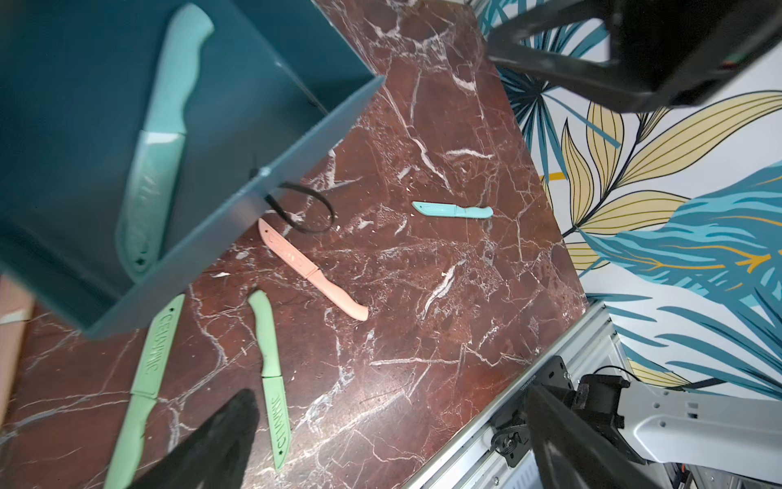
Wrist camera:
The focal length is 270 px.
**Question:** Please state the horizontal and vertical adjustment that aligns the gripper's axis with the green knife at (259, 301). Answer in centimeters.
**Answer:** left by 14.2 / down by 9.8

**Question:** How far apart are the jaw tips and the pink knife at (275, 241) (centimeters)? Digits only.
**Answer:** 26.9

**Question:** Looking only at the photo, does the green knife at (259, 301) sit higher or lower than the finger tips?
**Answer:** higher

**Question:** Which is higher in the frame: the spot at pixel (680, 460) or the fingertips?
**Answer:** the fingertips

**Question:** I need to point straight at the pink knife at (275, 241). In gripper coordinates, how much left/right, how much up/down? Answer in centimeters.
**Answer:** left by 13.5 / down by 5.6

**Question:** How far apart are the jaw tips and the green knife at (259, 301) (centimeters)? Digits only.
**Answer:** 24.6

